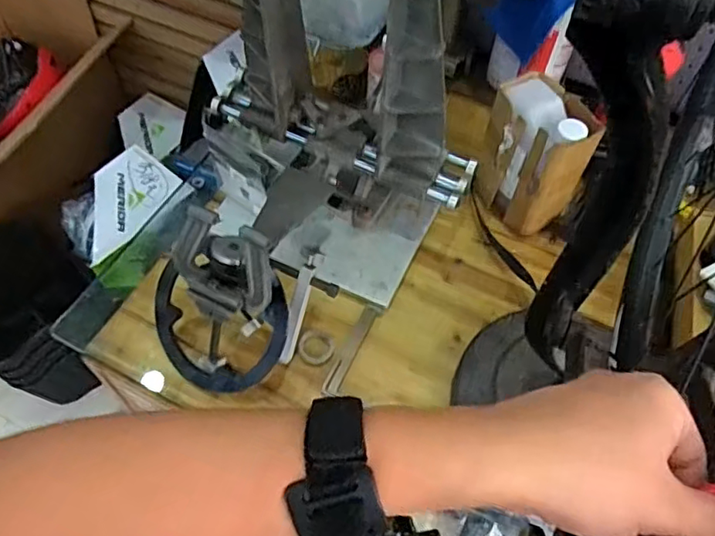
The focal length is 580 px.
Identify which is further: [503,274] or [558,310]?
[503,274]

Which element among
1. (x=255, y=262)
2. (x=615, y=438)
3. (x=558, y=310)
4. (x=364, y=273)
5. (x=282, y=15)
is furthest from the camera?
(x=364, y=273)

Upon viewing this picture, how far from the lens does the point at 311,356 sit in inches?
28.36

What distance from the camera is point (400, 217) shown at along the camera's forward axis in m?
0.836

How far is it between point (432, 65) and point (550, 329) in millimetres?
304

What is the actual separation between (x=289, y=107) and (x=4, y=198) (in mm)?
987

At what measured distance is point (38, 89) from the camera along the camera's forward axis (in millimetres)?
1518

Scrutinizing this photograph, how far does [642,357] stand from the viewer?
18.44 inches

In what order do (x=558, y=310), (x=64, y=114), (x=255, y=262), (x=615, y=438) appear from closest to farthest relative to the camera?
(x=615, y=438) → (x=558, y=310) → (x=255, y=262) → (x=64, y=114)

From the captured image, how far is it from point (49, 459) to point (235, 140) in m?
0.641

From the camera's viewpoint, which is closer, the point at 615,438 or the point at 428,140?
the point at 615,438

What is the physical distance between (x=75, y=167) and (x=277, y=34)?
1131mm

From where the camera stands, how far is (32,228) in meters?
1.496

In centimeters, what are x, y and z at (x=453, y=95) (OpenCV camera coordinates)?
(16.7, -30.0, 100.5)

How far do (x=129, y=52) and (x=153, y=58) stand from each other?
0.065 meters

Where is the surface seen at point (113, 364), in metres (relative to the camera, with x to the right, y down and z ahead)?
(-0.308, 0.121, 0.729)

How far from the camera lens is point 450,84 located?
39.56 inches

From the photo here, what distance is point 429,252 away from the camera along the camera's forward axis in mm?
820

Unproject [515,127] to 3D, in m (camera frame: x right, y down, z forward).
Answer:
(0.198, -0.176, 0.726)

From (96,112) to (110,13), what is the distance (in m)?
0.267

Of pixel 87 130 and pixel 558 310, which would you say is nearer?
pixel 558 310

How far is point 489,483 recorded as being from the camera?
0.724ft

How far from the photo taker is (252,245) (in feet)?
1.887
